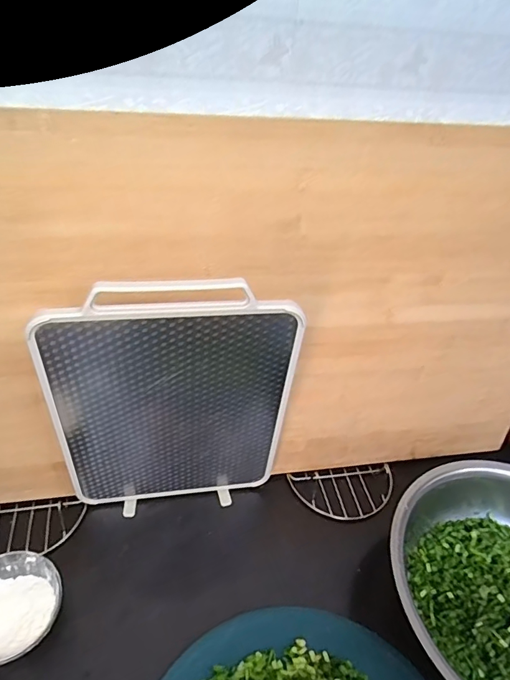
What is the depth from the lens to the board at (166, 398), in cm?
56.4
